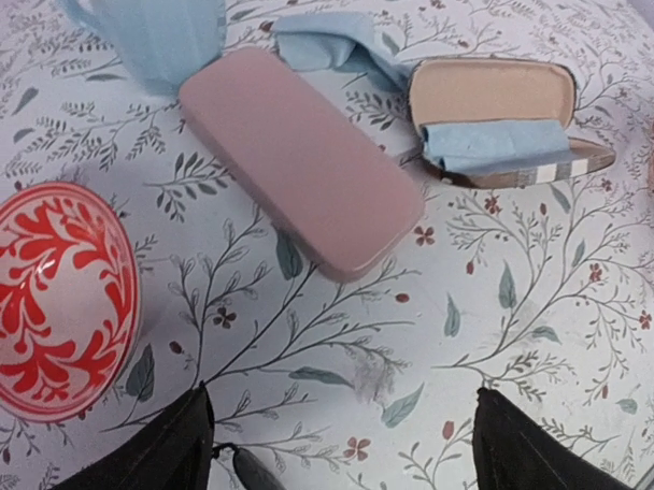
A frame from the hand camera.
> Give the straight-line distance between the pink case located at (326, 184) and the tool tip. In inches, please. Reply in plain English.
The Euclidean distance from the gripper fingertips to the pink case located at (326, 184) is 4.9 in.
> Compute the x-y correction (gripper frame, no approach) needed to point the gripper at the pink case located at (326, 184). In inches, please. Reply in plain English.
The alignment correction needed for the pink case located at (326, 184) in gripper coordinates is 0.3 in to the left and 1.0 in up.
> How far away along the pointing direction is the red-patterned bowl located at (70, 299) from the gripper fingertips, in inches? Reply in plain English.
In the gripper's forward direction, the gap from the tips to the red-patterned bowl located at (70, 299) measures 2.7 in.
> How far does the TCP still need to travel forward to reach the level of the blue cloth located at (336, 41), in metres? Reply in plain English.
Moving straight along its axis, the tool tip reaches the level of the blue cloth located at (336, 41) after 0.216 m.
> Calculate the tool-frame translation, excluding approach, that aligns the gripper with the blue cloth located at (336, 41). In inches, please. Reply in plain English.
The in-plane displacement from the gripper axis to the blue cloth located at (336, 41) amounts to 0.2 in to the left and 4.1 in up.
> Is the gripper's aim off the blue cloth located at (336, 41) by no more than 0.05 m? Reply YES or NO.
NO
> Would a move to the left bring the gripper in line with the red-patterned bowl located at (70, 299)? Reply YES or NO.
YES
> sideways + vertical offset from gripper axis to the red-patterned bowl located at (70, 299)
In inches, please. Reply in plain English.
In the gripper's frame, pointing the fingers straight at the red-patterned bowl located at (70, 299) calls for a shift of 6.1 in to the left and 0.8 in down.
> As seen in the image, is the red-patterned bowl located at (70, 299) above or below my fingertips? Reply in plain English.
The red-patterned bowl located at (70, 299) appears above the fingertips in the image.
